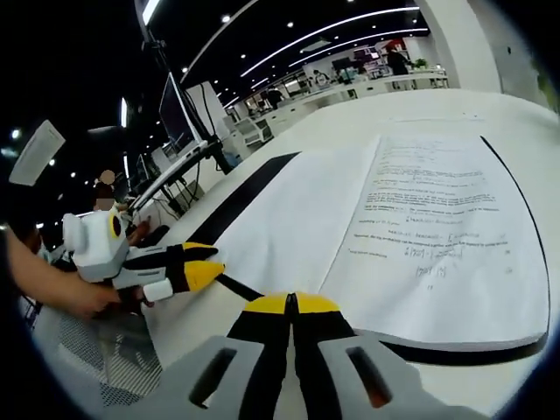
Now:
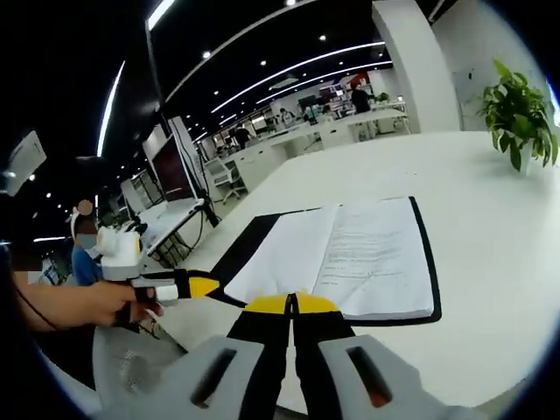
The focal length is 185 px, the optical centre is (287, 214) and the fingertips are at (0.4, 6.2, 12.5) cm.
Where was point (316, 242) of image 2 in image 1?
[347, 182]
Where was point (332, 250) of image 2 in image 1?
[374, 190]
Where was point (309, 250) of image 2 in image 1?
[333, 191]
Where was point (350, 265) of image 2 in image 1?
[408, 219]
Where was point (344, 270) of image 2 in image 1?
[397, 228]
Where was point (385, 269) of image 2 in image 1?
[471, 232]
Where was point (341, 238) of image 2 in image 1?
[387, 173]
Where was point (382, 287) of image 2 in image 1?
[478, 273]
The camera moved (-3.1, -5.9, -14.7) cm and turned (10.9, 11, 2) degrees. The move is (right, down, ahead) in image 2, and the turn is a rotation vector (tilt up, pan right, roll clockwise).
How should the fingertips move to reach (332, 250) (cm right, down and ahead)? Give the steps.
Match in image 1: (374, 190)
Lens distortion: too large to triangulate
Estimated depth ≈ 33.6 cm
Right of the camera ≈ 8.5 cm
Down from the camera ≈ 6.8 cm
From the fingertips = (right, down, depth) − fingertips = (8.5, 6.8, 33.6) − (0.4, 6.2, 12.5) = (8.1, 0.6, 21.1) cm
Between the fingers? no
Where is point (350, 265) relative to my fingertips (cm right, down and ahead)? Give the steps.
Match in image 1: (408, 219)
Lens distortion: too large to triangulate
Estimated depth ≈ 28.7 cm
Right of the camera ≈ 10.4 cm
Down from the camera ≈ 8.5 cm
From the fingertips = (right, down, depth) − fingertips = (10.4, 8.5, 28.7) − (0.4, 6.2, 12.5) = (10.0, 2.3, 16.2) cm
Between the fingers? no
